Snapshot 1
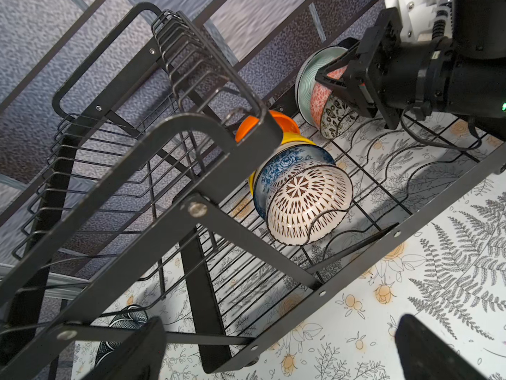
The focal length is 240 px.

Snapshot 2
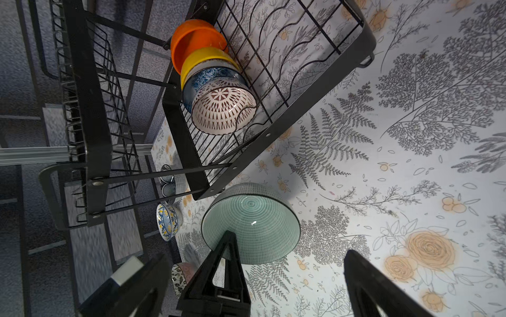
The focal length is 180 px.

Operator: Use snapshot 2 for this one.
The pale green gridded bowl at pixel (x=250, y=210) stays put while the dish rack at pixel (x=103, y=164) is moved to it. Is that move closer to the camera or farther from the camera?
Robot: farther
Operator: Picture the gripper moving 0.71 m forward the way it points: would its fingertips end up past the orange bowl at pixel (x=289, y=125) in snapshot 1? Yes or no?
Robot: Yes
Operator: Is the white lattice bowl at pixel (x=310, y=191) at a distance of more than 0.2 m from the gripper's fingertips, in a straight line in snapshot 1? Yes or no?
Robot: Yes
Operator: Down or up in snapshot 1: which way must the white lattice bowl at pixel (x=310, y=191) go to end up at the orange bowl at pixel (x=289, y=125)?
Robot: up
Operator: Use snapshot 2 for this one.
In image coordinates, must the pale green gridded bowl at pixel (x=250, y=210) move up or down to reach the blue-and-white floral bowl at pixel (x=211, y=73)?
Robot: up
